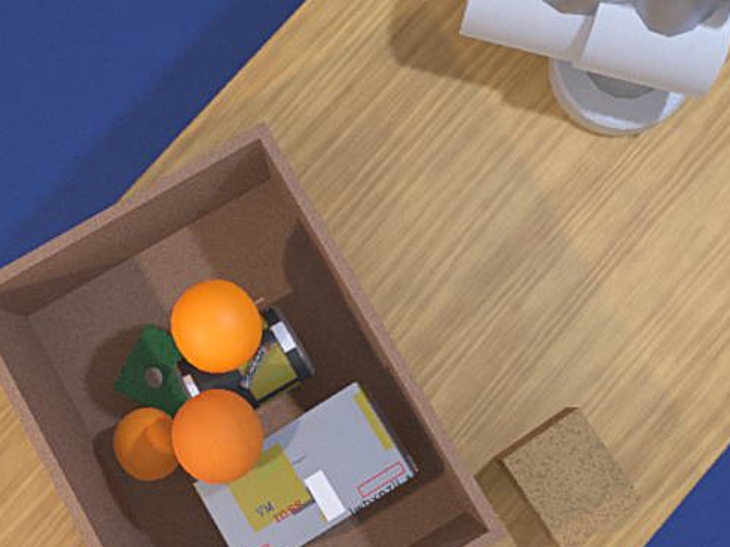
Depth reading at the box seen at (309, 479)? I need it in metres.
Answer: 0.941 meters
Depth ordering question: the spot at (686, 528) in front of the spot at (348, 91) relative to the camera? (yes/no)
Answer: No
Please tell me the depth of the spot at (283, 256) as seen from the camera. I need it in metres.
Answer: 1.084 meters
